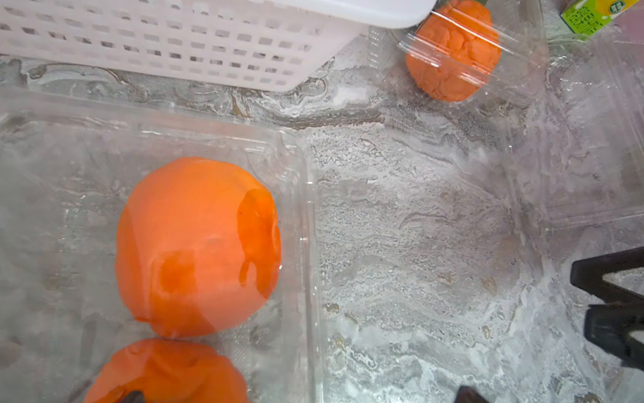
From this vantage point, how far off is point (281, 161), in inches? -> Roughly 8.5 in
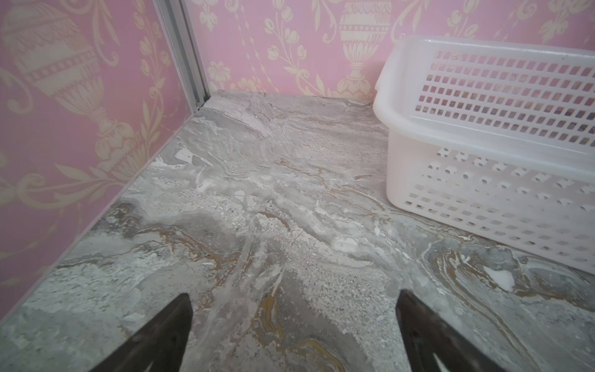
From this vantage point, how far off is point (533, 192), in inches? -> Roughly 5.2 in
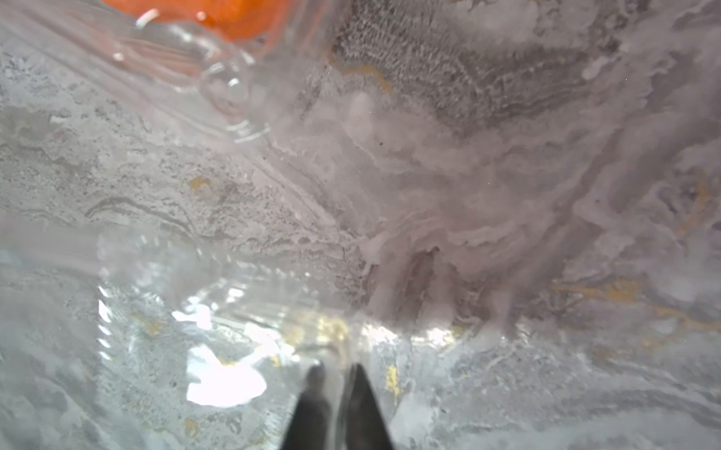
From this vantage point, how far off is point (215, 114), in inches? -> Roughly 4.8 in
